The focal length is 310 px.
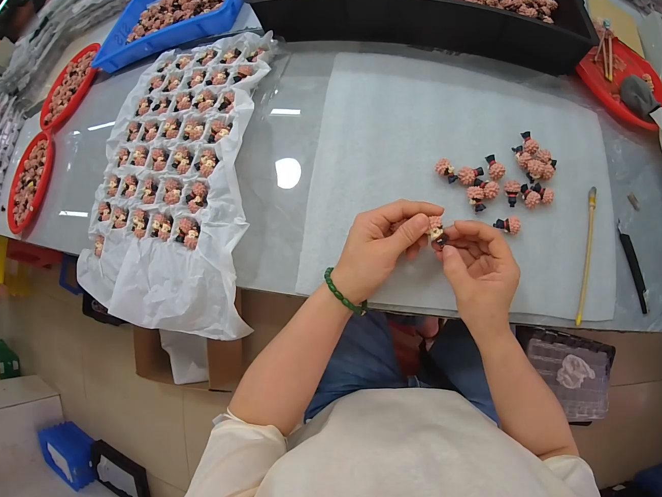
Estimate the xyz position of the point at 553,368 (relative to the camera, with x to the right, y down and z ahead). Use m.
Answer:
(0.704, 0.384, 0.757)

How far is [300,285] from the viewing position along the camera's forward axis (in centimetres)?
34.3

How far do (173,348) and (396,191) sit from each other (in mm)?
1041

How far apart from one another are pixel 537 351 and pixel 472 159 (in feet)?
2.784

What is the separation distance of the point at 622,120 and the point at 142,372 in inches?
59.10

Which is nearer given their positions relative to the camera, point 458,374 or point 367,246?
point 367,246

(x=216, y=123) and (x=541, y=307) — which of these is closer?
(x=541, y=307)

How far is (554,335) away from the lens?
2.668 ft

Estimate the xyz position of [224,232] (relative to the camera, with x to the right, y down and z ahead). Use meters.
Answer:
(-0.123, -0.019, 0.346)

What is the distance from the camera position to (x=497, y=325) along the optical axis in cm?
25.3

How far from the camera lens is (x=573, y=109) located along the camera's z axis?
31.6 centimetres

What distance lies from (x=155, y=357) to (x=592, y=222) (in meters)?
1.334

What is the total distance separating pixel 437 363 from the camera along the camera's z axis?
49.6 cm

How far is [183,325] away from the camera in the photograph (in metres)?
0.339

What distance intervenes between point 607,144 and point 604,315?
0.818 feet

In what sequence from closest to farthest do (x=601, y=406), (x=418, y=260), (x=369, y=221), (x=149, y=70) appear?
(x=369, y=221) → (x=418, y=260) → (x=149, y=70) → (x=601, y=406)

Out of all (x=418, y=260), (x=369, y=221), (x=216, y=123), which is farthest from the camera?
(x=216, y=123)

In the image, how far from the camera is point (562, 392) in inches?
29.86

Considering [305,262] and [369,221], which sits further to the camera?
[305,262]

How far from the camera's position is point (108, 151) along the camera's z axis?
0.397m

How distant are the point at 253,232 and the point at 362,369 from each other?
274 mm

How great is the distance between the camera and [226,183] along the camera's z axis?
351 millimetres

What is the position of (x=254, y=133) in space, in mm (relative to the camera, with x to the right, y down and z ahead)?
(-106, -153, 392)
